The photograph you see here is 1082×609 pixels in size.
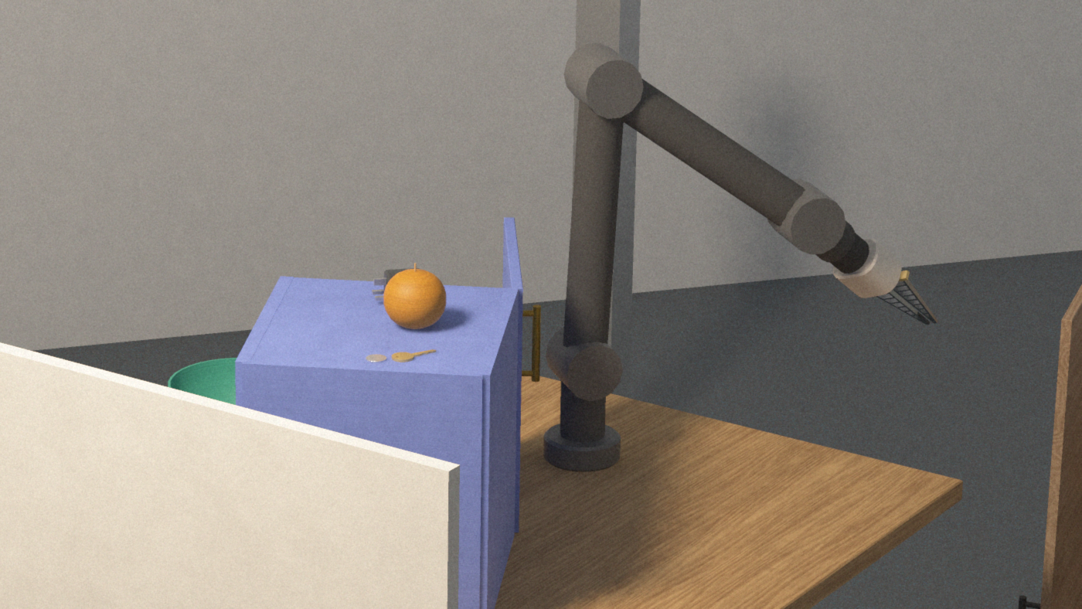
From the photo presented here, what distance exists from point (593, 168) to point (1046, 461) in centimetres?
250.6

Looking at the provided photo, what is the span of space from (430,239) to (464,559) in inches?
133.79

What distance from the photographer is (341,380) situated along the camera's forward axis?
395.5 cm

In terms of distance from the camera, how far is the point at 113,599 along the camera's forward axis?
371.0 centimetres

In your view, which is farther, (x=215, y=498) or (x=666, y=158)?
(x=666, y=158)

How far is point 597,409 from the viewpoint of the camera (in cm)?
452.9

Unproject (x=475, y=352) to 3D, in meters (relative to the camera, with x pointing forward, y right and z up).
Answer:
(4.007, -0.076, -0.056)

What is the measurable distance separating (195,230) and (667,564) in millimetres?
3112

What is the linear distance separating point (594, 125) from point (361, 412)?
0.622 meters

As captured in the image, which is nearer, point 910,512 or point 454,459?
point 454,459

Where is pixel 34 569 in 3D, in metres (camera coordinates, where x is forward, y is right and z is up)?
(3.764, -0.555, -0.291)

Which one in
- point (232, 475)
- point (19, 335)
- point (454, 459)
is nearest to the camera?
point (232, 475)

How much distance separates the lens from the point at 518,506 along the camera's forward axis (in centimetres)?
432.2

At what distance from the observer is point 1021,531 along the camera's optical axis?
6.374 meters

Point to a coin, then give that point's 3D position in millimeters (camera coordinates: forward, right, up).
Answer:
(375,358), at (3979, -191, -62)

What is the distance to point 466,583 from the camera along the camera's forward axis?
4.025 meters

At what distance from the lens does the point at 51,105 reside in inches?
276.13

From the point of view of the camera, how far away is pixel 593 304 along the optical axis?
447.5 centimetres
